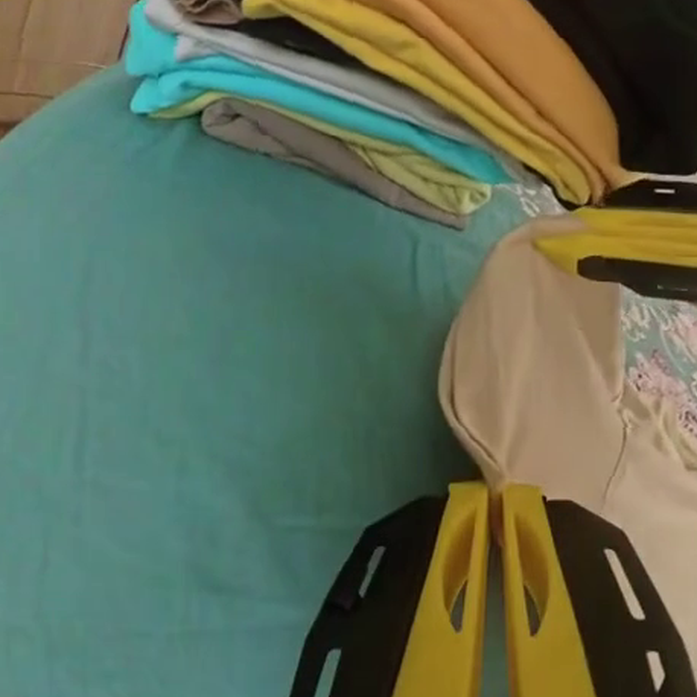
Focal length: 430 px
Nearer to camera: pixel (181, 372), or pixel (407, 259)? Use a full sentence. When pixel (181, 372) and pixel (407, 259) are compared by distance to the camera, the closer is pixel (181, 372).
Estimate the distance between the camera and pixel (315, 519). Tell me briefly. The range from the camera to pixel (315, 519) is 7.3 in.
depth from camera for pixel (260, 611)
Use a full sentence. By my estimate, pixel (260, 611) is 6.0 in from the camera.
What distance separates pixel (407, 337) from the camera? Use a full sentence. Seen from the camera, pixel (407, 337) lies at a depth of 11.4 in.
